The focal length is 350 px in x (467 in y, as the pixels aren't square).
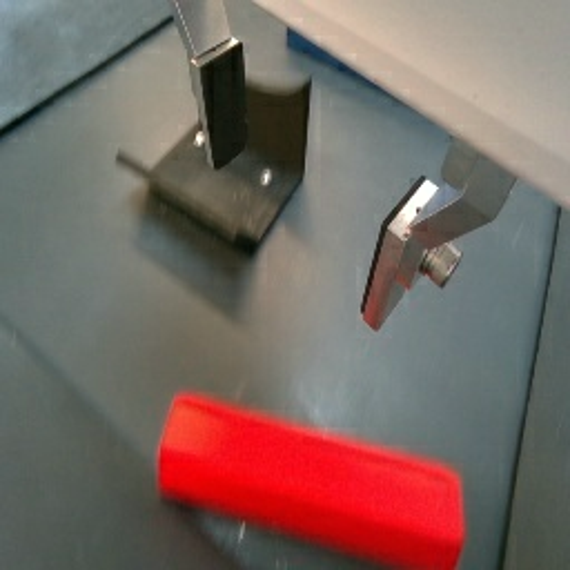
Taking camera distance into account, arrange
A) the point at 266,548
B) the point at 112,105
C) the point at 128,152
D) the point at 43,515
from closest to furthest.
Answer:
1. the point at 43,515
2. the point at 266,548
3. the point at 128,152
4. the point at 112,105

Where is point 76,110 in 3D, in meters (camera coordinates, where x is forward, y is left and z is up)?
(0.368, 0.216, 0.140)

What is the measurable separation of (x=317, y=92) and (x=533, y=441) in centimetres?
32.0

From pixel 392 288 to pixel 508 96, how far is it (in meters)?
0.064

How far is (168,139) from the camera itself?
1.142ft

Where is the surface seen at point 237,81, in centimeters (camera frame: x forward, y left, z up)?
(15.3, 1.8, 6.7)

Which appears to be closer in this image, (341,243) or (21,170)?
(341,243)

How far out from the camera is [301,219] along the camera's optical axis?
0.301 m

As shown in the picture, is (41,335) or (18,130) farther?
(18,130)

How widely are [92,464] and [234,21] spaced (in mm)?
447

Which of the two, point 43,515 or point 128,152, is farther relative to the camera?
point 128,152

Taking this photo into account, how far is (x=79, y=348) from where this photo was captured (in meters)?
0.241

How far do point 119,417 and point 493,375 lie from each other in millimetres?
250

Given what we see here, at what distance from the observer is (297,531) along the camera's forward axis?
0.565 ft

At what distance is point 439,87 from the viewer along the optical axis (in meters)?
0.067

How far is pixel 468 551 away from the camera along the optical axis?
189 millimetres

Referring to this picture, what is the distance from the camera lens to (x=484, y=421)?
222mm

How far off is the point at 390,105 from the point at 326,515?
336mm

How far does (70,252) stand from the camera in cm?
27.9

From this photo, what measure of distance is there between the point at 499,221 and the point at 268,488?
26.9 centimetres

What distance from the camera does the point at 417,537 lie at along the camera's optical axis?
16.2 cm

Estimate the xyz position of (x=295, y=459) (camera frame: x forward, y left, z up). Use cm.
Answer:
(17.5, -0.8, -6.6)

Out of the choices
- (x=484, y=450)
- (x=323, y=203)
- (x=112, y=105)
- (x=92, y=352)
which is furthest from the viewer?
(x=112, y=105)
